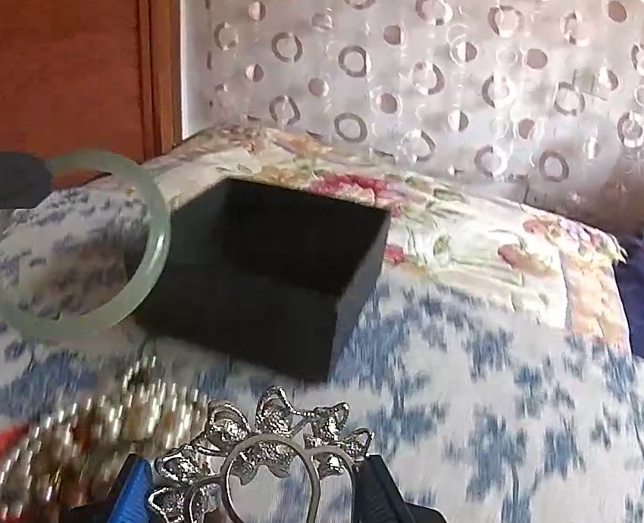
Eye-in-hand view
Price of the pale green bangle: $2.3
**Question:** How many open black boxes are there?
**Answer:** There is one open black box.

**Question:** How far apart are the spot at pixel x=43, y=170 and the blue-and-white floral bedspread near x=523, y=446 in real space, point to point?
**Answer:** 0.26 m

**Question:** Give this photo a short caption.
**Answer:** Jewellery and an open box on a bed

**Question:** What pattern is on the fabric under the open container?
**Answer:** Floral

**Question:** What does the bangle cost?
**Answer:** $2.3

